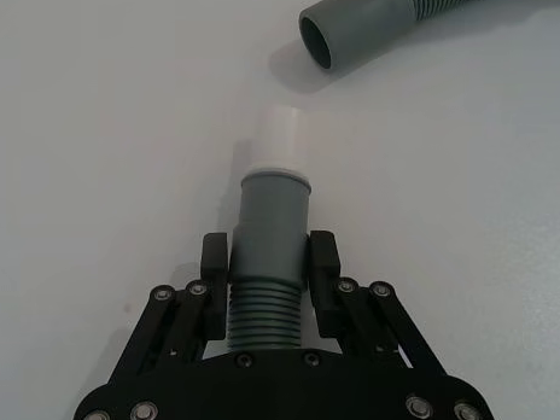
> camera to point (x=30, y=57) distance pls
~17.9 cm.
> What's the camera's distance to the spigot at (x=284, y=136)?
~16.0 cm.
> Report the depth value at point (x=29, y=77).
~17.5 cm.
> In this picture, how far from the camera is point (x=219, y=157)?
~16.6 cm.
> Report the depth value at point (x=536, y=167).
~17.3 cm.
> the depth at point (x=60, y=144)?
~16.4 cm.
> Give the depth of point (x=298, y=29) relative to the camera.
~19.4 cm.
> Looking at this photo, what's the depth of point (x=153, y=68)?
~18.0 cm.
